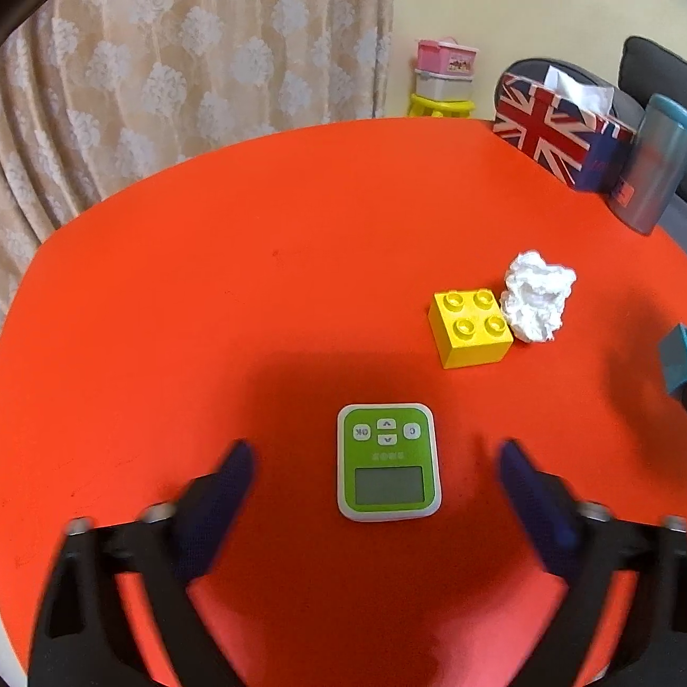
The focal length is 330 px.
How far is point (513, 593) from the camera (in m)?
0.097
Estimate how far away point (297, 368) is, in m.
0.148
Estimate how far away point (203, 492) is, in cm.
7.5
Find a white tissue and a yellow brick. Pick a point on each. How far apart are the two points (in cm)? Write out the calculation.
White tissue: at (538, 287), depth ≈ 14.1 cm
Yellow brick: at (471, 332), depth ≈ 13.6 cm
Gap in the image plane ≈ 4.4 cm
Depth gap = 14.1 − 13.6 = 0.5 cm
Total distance = √(gap in the image plane² + depth gap²) = √(4.4² + 0.5²) = 4.4 cm
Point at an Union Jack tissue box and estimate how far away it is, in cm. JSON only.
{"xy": [583, 146], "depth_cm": 23.1}
